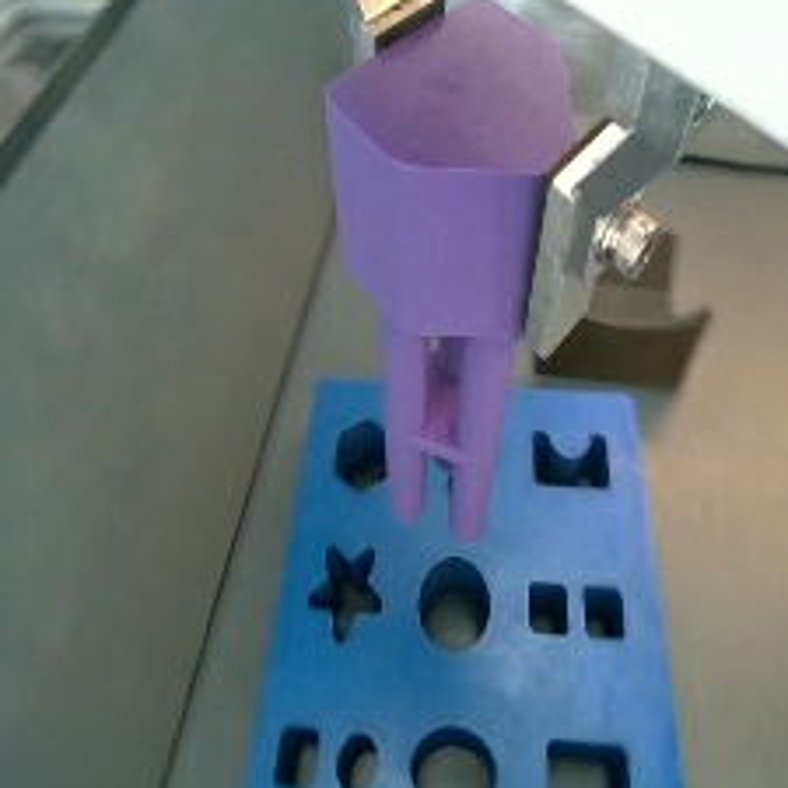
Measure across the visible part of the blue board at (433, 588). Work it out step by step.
True span ≈ 22.4 cm
Opposite edges: (285, 588), (656, 588)
Span in the image = 656 - 285 = 371 px
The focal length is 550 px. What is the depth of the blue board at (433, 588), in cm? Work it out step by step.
Distance = focal length · true span / span in the image = 550 · 22.4 / 371 = 33.2 cm
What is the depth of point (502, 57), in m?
0.15
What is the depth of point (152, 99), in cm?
42.6
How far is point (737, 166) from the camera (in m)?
0.57
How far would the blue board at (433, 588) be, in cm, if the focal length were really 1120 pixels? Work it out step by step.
Distance = focal length · true span / span in the image = 1120 · 22.4 / 371 = 67.6 cm
